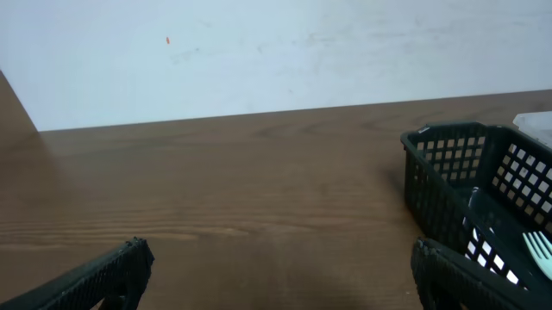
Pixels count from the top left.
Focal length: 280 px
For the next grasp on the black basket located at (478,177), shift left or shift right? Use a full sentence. To grasp the black basket located at (478,177), the jaws have to slide right.
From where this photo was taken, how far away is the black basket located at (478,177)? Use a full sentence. The distance from the camera to the black basket located at (478,177) is 340 millimeters.
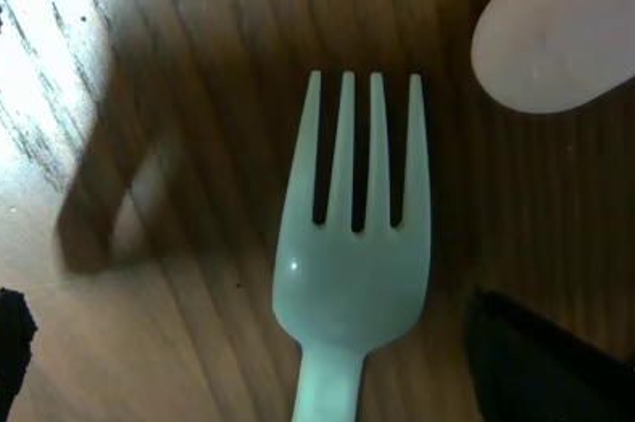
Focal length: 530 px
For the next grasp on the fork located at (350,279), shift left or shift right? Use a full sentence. To grasp the fork located at (350,279), the jaws have to slide right.
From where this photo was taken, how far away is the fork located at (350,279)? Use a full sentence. The distance from the camera to the fork located at (350,279) is 85 millimeters.
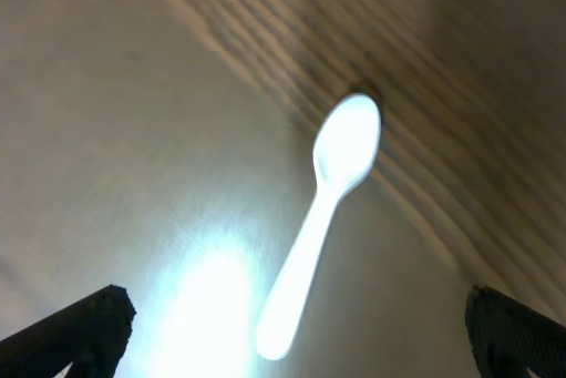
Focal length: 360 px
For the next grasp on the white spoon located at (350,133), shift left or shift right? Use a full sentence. To grasp the white spoon located at (350,133), the jaws have to slide right.
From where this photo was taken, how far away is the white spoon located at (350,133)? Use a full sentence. The distance from the camera to the white spoon located at (350,133) is 198 millimeters.
